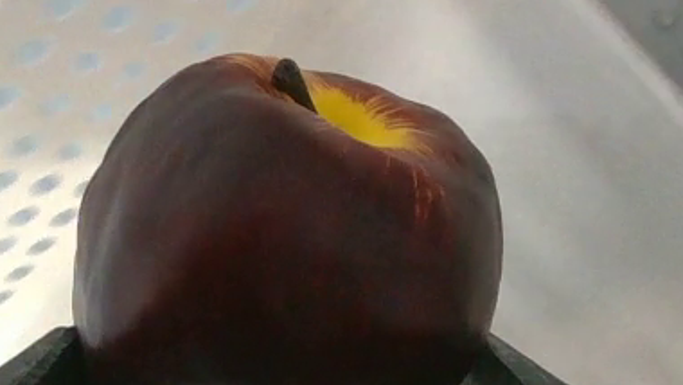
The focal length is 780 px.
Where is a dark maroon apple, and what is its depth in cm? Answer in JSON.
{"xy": [290, 274], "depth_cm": 9.8}
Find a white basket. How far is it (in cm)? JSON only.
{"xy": [47, 148], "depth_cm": 21.3}
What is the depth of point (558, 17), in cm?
17.4
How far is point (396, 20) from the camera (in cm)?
19.6
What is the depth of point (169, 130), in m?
0.11
